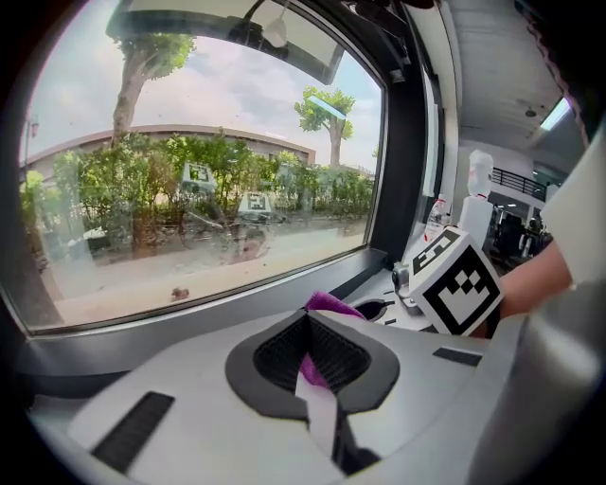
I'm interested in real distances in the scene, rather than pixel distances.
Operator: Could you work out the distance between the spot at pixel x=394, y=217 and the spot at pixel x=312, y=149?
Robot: 316mm
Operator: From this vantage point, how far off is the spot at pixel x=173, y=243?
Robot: 148mm
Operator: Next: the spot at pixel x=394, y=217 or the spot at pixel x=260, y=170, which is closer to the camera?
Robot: the spot at pixel x=260, y=170
